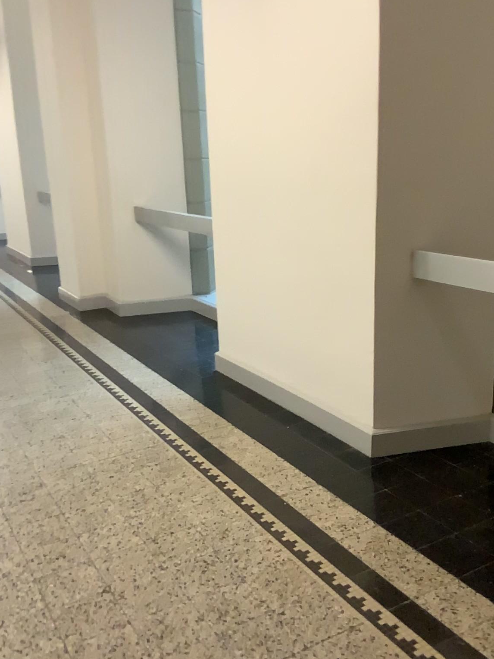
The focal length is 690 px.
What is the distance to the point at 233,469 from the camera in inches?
123

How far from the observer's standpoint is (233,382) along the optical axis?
14.0ft

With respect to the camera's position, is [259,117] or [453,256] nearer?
[453,256]

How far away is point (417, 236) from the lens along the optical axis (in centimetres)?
301

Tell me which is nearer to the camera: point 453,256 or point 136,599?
point 136,599

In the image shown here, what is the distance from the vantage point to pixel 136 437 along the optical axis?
11.6 ft

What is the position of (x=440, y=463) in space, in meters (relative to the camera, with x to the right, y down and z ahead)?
(0.88, 0.61, 3.10)

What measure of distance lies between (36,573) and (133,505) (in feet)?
1.72

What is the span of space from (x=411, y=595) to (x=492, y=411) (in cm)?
139

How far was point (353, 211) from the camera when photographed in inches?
120

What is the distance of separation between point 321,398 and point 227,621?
1551mm

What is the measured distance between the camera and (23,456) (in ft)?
11.0

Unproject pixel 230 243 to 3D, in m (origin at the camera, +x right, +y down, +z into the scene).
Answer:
(-0.10, -0.51, 4.12)

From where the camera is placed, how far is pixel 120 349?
16.3 ft

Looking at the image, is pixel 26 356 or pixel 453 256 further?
pixel 26 356

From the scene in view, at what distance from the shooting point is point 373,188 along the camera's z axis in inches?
114

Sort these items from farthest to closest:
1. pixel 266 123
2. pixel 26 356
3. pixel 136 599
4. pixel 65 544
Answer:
pixel 26 356, pixel 266 123, pixel 65 544, pixel 136 599

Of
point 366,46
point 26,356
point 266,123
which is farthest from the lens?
point 26,356

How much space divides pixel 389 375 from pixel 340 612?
4.11 ft

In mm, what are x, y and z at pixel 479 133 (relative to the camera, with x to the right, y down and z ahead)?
(1004, -846, 2945)

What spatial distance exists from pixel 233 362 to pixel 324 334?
1036 millimetres

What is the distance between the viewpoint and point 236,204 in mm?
3976

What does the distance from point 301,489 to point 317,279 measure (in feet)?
3.44
